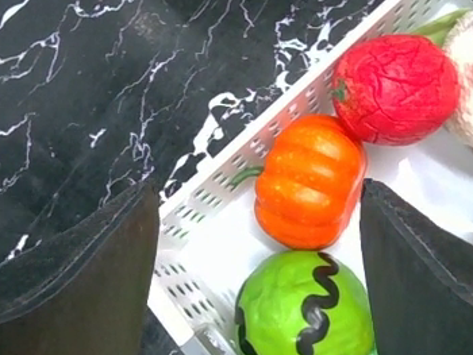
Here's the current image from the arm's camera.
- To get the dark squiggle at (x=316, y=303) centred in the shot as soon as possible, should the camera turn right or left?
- right
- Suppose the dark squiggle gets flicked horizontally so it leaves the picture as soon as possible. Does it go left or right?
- right
